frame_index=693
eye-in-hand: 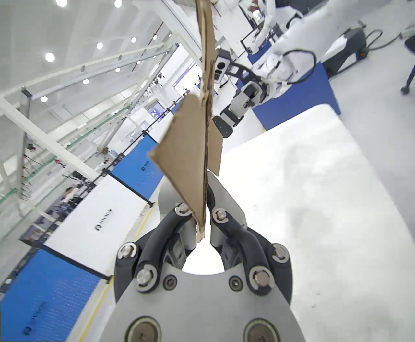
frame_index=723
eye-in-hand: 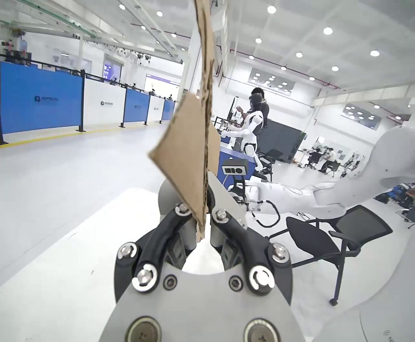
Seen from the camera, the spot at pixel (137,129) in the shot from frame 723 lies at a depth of 4.5 m.
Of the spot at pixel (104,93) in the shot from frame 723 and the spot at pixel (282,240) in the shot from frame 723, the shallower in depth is the spot at pixel (282,240) in the shot from frame 723.
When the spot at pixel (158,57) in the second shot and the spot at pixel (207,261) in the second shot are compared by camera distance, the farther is the spot at pixel (158,57) in the second shot.
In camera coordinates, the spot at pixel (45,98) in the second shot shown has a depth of 2.2 m.
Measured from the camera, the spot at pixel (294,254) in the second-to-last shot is 0.3 m away.
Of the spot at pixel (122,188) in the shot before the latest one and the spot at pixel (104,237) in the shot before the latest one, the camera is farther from the spot at pixel (122,188) in the shot before the latest one.
